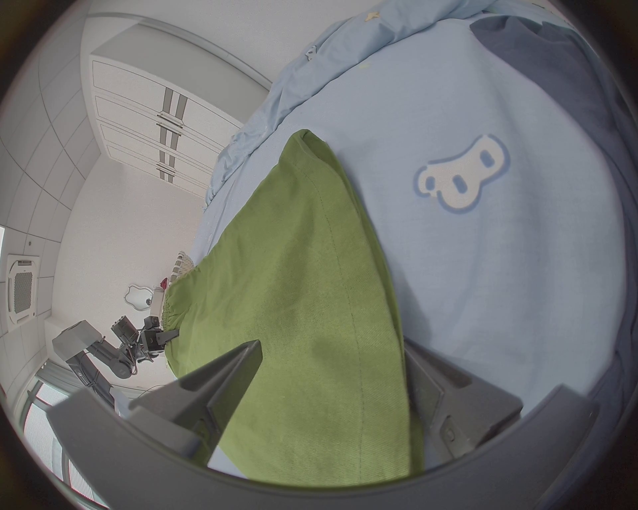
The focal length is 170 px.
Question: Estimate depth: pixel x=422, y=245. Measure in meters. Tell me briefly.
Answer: The camera is separated from pixel x=422, y=245 by 0.073 m.

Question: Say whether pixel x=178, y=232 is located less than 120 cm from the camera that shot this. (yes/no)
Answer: No

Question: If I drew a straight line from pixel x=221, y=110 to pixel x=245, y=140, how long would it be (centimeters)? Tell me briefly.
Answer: Taking depth into account, pixel x=221, y=110 and pixel x=245, y=140 are 74.5 cm apart.

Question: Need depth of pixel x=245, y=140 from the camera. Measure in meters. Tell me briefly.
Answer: The camera is separated from pixel x=245, y=140 by 0.485 m.

